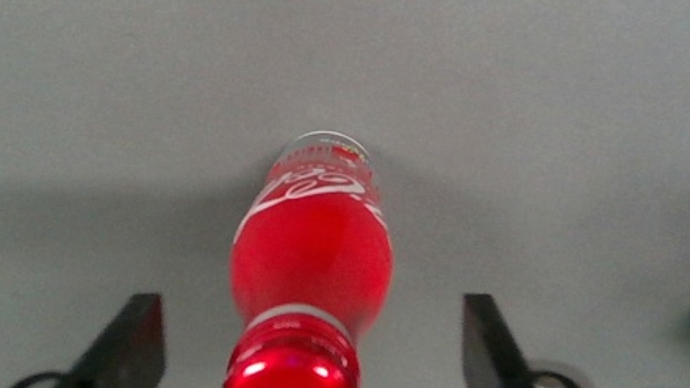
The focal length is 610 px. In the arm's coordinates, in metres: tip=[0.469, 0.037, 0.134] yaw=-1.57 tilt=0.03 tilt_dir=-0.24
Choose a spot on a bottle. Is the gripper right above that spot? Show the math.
Bottle: pixel (310, 246)
Where the gripper would land: (305, 312)
Error right in the picture ≈ 0.000 m
Error up in the picture ≈ 0.011 m
Picture right, in the arm's axes = (cos(yaw), sin(yaw)) = (cos(-1.57), sin(-1.57)) = (0.001, -1.000)
Picture up, in the arm's axes = (-sin(yaw), cos(yaw)) = (1.000, 0.001)
Move = error right × picture right + error up × picture up = 0.000 × (0.001, -1.000) + 0.011 × (1.000, 0.001) = (0.011, 0.000) m
New position = tip + move = (0.469, 0.037) + (0.011, 0.000) = (0.480, 0.037) m
Distance to move = √(0.011² + 0.000²) = 0.011 m
Lined up (within 0.02 m)? 0.011 < 0.02, so yes
